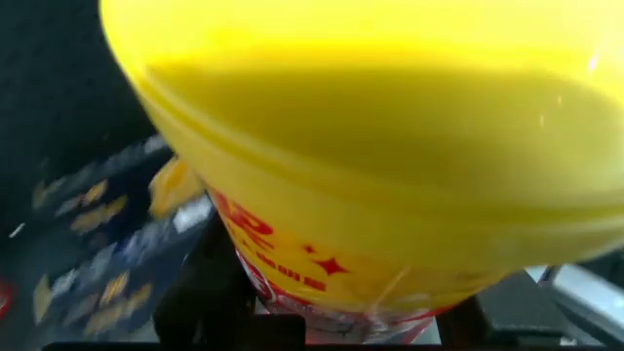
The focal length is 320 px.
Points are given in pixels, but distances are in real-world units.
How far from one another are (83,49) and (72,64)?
0.02 m

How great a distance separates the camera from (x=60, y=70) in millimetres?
330

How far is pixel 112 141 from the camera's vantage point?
0.40 metres

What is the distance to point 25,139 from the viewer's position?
1.134 ft

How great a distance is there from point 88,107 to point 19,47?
0.08 meters

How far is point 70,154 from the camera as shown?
0.38 m

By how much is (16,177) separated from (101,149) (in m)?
0.09

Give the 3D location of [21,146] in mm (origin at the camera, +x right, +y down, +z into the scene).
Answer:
(-317, -37, 346)

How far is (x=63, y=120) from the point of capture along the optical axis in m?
0.36

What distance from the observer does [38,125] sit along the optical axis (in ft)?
1.13

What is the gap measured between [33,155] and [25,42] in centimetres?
12.4

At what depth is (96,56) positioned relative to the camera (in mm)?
341

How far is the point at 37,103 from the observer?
33.4 centimetres

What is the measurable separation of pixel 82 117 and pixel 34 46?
0.272 feet

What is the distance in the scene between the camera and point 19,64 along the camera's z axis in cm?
30.9

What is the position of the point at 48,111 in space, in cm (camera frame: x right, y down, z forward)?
(-28.6, -7.5, 34.4)

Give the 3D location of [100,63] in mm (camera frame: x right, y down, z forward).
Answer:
(-231, -129, 347)
